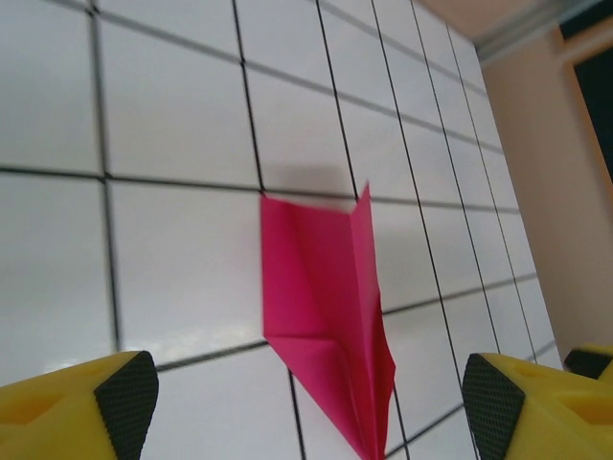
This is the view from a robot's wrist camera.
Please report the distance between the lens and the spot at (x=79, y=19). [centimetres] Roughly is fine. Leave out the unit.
21

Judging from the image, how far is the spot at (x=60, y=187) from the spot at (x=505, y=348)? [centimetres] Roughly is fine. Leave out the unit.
47

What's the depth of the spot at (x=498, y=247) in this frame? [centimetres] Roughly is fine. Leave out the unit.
50

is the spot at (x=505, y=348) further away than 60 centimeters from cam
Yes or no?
No.

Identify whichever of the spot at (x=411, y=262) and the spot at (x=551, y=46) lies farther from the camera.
spot at (x=551, y=46)

